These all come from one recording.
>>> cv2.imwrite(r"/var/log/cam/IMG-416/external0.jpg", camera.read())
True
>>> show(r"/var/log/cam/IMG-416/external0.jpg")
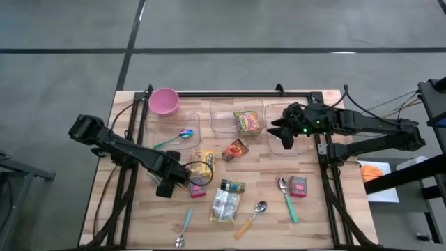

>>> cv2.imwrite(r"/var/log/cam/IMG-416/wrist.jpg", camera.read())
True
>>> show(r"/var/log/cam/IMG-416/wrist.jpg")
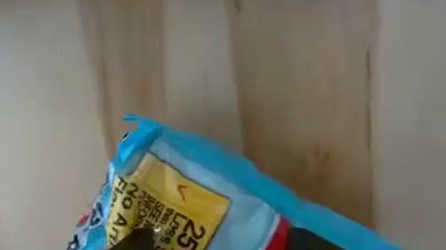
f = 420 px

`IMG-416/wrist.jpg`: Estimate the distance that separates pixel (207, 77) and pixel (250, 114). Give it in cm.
Around 1.8 cm.
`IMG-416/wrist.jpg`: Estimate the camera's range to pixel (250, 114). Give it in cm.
About 13.4 cm.
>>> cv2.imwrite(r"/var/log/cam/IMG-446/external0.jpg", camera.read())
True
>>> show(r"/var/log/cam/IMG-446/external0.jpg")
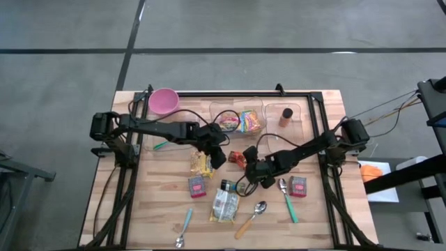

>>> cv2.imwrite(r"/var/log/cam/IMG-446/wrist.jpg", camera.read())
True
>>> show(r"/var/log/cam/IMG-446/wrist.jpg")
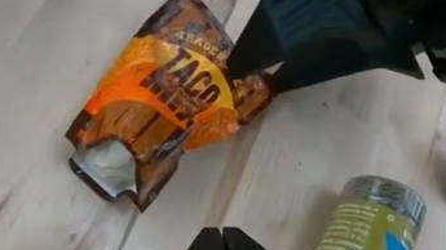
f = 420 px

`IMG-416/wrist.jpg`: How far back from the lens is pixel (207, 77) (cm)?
Roughly 13.1 cm from the viewpoint.
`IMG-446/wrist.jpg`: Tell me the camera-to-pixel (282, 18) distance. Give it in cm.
Roughly 18.2 cm from the viewpoint.
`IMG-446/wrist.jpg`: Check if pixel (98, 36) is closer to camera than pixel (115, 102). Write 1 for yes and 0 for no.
0
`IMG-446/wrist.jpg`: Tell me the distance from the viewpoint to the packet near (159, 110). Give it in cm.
I'd say 18.6 cm.
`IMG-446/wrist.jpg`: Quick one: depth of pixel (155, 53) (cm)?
About 20.1 cm from the camera.
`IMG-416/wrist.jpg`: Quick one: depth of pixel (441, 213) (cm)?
The depth is 14.5 cm.
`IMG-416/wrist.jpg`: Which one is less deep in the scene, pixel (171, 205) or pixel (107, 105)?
That's pixel (171, 205).
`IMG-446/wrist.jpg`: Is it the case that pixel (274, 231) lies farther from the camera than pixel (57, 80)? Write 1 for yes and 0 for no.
1
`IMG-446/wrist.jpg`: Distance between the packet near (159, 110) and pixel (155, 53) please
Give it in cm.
3.1 cm or so.
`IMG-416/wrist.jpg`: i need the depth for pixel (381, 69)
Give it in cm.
Estimated at 13.3 cm.
